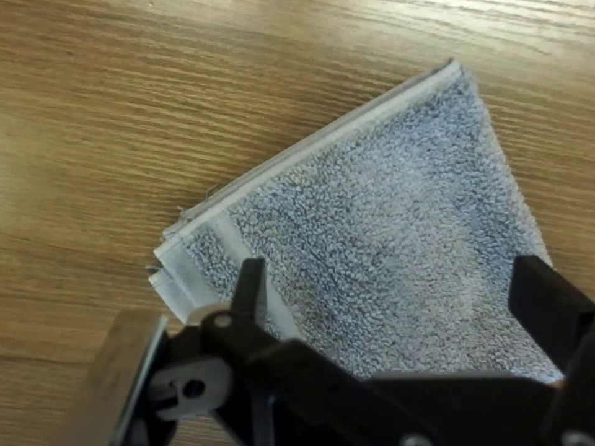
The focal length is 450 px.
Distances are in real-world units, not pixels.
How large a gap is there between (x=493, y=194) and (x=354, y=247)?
0.072 meters

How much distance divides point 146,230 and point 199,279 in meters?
0.039

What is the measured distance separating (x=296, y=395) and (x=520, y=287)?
0.104 metres

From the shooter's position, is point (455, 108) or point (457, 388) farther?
point (455, 108)

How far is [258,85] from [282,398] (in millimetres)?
169

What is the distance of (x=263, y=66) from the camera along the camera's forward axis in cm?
22.0

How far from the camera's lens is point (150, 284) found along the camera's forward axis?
0.243 metres

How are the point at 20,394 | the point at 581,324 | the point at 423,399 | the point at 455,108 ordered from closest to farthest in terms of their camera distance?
the point at 423,399 → the point at 581,324 → the point at 455,108 → the point at 20,394

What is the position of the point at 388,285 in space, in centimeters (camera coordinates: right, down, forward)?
(4.8, 3.3, 23.6)

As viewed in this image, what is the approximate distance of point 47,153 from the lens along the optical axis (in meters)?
0.230

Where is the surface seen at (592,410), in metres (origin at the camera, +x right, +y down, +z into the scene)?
(0.049, 0.031, 0.073)

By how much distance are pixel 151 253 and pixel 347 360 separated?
12.0 centimetres

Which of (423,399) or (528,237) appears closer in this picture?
(423,399)

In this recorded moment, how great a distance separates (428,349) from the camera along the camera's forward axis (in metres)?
0.244

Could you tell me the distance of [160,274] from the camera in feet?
0.779

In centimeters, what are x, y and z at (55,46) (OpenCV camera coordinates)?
(-11.4, -8.3, 21.9)

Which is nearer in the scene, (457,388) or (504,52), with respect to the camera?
(457,388)

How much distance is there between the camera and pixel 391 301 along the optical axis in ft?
0.781

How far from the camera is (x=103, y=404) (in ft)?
0.283

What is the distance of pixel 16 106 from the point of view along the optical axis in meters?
0.225

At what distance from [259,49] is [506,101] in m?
0.124

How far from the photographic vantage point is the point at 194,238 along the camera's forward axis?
227mm

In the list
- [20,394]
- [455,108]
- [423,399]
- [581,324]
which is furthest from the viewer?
[20,394]
